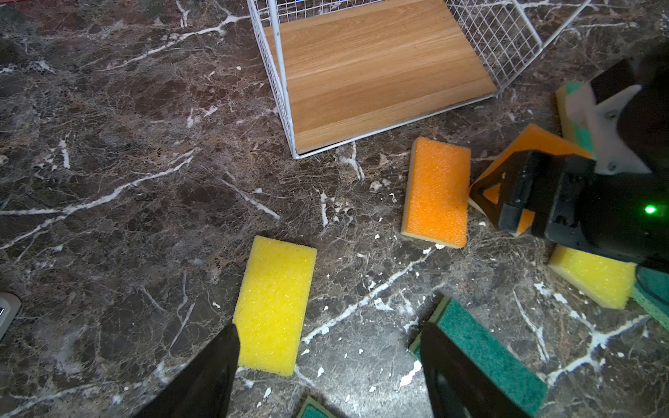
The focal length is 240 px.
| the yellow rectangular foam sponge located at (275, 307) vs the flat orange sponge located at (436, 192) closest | the yellow rectangular foam sponge |
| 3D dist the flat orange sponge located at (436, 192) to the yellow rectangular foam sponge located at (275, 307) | 215 mm |
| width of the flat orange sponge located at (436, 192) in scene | 74 mm |
